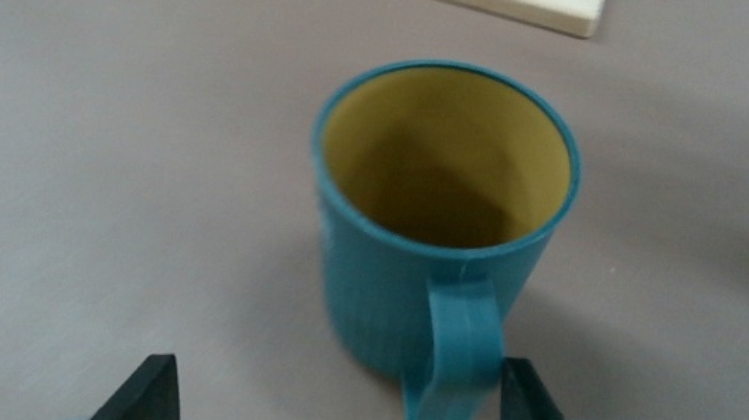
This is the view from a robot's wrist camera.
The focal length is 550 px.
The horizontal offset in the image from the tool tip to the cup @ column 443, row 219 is 1.6 inches right.
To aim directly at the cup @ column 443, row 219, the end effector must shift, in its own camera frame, up.
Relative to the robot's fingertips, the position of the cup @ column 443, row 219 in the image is higher.
